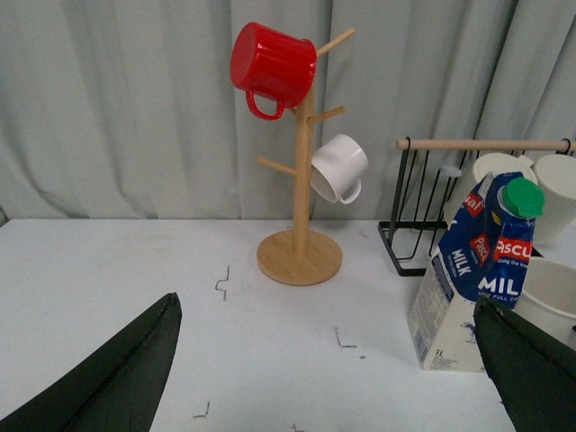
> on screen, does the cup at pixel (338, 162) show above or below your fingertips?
Above
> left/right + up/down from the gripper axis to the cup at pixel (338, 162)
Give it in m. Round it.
0.06 meters right; 0.10 meters down
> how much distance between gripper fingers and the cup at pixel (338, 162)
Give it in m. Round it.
0.38 meters
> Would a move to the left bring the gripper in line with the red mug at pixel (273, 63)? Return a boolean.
True
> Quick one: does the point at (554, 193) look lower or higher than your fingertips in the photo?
Higher
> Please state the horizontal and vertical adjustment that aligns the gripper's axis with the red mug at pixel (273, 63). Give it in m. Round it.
0.02 meters left; 0.03 meters up
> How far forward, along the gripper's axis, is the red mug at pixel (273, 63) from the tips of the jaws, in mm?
309 millimeters
